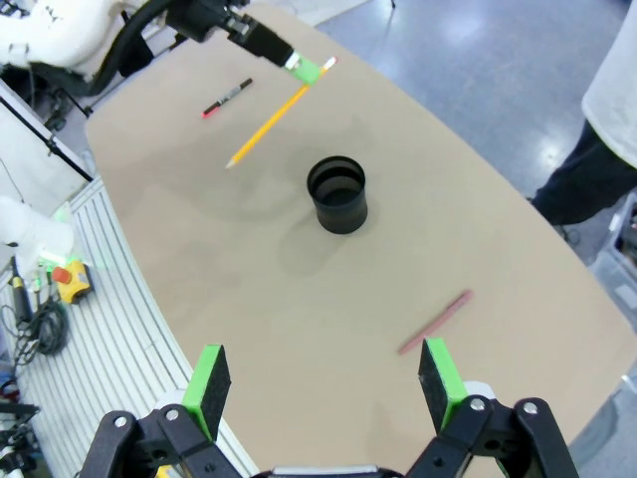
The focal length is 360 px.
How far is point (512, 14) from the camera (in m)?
1.953
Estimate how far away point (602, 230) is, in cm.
134.7
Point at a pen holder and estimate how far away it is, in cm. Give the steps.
Location: (336, 178)
Edge pixels: (334, 156), (339, 233)
Span in the image = √((339 − 334)² + (233 − 156)²) = 77 px
True span ≈ 11.6 cm
Distance from the camera = focal length × true span ÷ span in the image = 360 × 11.6 ÷ 77 = 54.2 cm
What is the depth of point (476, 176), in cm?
56.4
